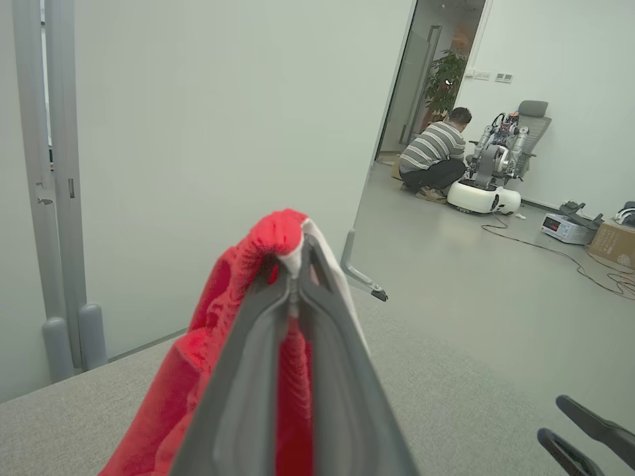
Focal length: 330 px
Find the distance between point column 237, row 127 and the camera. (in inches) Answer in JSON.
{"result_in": 26.8}
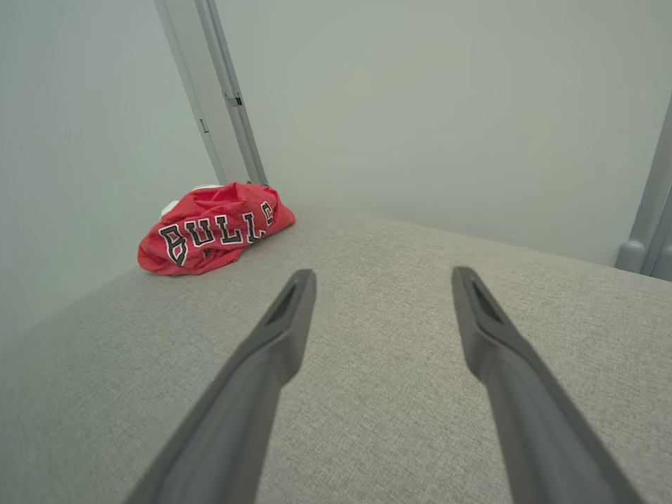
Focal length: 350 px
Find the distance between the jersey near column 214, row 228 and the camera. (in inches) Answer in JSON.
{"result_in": 16.5}
